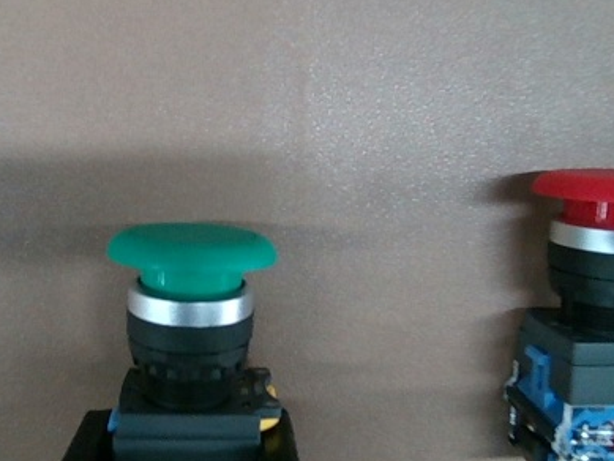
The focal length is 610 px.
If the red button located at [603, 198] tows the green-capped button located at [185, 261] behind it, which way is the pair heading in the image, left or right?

right

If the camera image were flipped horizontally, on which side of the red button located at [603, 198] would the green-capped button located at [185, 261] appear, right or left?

right

